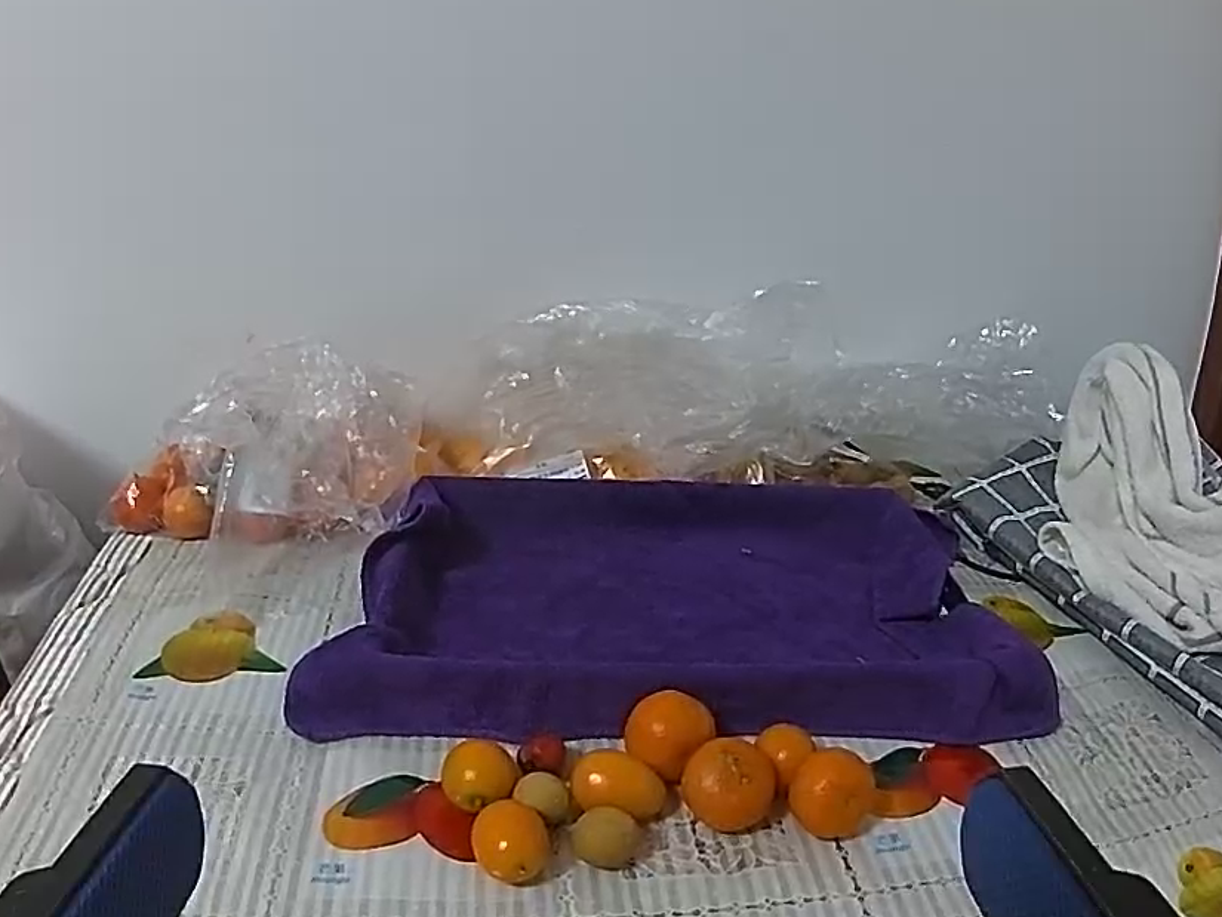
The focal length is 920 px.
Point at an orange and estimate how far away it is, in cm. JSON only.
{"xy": [728, 778], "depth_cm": 37.6}
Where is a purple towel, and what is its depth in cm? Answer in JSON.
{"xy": [522, 611], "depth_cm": 52.8}
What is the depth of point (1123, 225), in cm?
67.4
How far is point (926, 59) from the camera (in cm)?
60.6
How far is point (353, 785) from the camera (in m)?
0.403
